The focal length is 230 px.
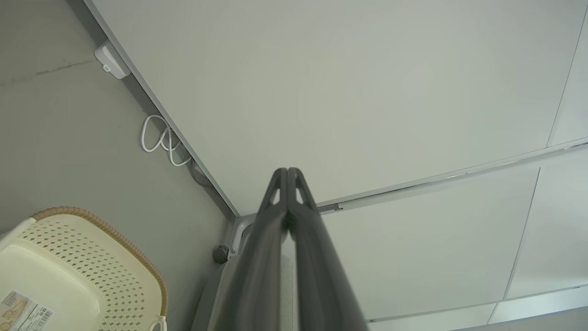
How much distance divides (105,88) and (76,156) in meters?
0.224

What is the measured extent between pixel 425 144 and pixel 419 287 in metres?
0.944

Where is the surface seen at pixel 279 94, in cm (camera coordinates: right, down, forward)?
(-4.4, -19.2, 66.6)

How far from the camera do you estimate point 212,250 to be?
0.851 meters

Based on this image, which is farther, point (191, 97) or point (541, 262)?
point (541, 262)

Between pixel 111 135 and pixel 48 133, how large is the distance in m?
0.142

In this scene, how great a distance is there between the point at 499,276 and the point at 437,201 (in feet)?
2.484

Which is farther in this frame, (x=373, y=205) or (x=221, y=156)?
(x=373, y=205)

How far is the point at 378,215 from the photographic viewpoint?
946mm

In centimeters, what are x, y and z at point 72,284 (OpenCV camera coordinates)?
(-42.5, 24.1, 40.4)

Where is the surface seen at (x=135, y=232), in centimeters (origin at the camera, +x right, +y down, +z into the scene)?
(-41.9, 19.3, 57.8)

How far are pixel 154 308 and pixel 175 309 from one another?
25.3 centimetres

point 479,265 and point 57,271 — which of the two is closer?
point 57,271

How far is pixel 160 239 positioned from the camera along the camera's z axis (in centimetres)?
64.7

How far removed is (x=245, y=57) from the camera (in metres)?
0.609

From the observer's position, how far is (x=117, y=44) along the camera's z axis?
58.9 centimetres

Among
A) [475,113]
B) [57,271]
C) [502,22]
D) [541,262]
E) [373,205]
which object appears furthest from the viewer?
[541,262]

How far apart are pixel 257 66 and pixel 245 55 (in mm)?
43

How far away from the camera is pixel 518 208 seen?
2.930ft

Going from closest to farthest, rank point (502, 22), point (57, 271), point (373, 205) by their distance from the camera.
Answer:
point (57, 271)
point (502, 22)
point (373, 205)

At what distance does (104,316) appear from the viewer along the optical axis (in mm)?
422

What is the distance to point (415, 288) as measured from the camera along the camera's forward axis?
49.19 inches

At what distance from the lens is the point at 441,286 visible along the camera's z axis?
1.232 m
